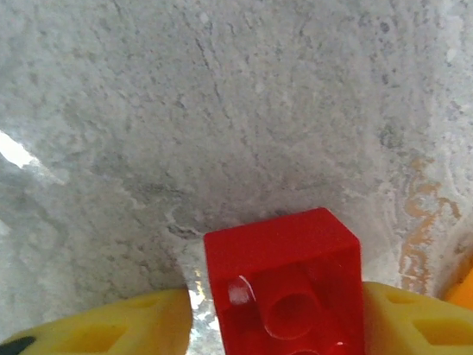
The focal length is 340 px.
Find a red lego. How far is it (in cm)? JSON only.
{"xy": [281, 269], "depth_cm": 7.3}
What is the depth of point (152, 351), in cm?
6.7
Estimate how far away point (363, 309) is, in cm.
8.0
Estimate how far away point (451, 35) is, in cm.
8.6
